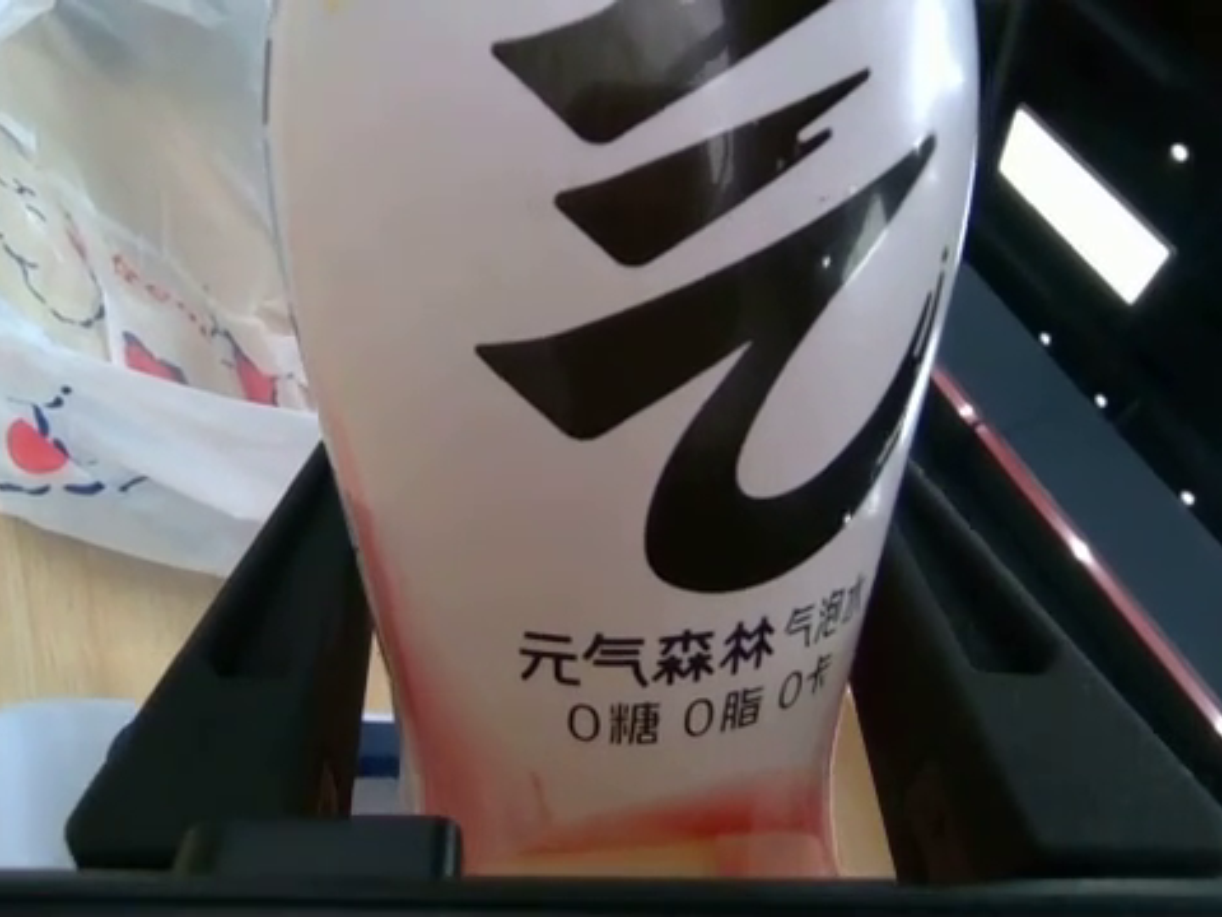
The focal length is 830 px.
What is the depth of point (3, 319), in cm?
19.6
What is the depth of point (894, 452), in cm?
7.4
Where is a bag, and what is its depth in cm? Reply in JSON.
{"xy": [14, 141], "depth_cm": 30.9}
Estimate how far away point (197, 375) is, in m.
0.34
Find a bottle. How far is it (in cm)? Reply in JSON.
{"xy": [625, 194], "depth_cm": 5.6}
